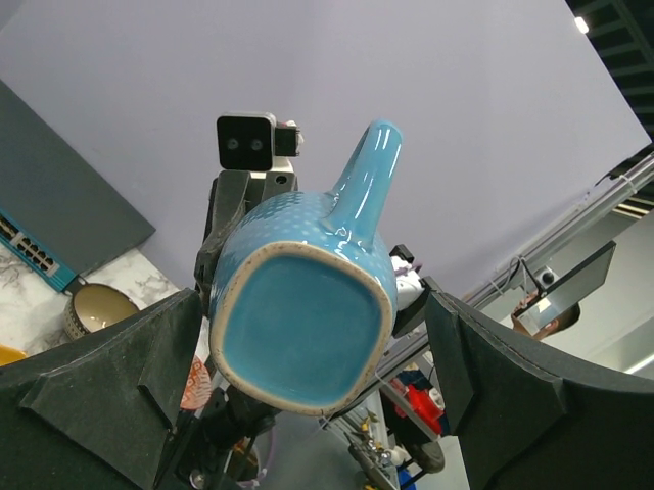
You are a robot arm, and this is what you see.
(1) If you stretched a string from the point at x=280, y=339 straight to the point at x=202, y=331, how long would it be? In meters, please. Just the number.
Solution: 0.768
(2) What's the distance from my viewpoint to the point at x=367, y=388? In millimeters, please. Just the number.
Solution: 941
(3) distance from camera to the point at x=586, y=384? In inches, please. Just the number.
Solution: 2.5
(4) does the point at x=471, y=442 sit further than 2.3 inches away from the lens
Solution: Yes.
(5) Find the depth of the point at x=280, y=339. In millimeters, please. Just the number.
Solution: 118
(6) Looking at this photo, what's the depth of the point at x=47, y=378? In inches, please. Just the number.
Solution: 2.8
